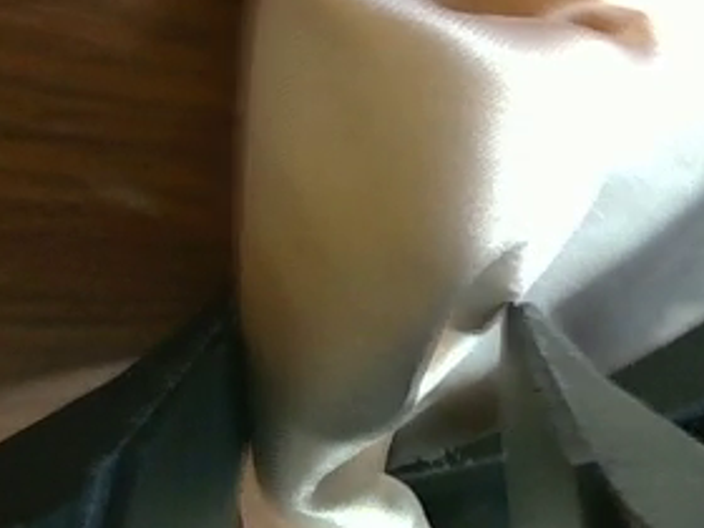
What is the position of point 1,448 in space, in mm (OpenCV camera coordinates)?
(-32, 17, 94)

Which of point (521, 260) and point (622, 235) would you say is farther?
point (622, 235)

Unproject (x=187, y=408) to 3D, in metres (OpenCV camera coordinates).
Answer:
(-0.018, 0.016, 0.112)

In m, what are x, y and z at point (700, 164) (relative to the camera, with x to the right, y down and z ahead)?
(0.065, -0.018, 0.178)

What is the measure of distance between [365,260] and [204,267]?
29 millimetres

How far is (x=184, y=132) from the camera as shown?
0.123 meters

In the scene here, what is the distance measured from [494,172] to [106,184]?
48 millimetres

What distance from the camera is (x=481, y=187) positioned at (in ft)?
0.379

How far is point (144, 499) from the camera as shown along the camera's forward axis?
97 millimetres

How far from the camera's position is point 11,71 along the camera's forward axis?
0.106 meters

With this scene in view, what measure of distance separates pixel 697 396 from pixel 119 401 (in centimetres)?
10.8

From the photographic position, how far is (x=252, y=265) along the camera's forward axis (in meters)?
0.133

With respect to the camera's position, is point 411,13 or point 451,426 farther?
point 451,426

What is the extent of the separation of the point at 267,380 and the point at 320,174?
0.037 m

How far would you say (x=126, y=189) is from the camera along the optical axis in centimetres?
12.5

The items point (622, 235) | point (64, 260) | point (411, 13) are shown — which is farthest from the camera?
point (622, 235)

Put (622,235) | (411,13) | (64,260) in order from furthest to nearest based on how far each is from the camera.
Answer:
(622,235), (64,260), (411,13)

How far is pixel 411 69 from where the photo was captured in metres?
0.107

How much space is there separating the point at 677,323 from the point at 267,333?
9.9 cm

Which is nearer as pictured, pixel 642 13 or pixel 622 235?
pixel 642 13

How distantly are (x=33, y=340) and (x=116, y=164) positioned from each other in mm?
29

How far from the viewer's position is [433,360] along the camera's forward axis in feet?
0.447

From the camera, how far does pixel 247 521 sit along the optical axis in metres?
0.178
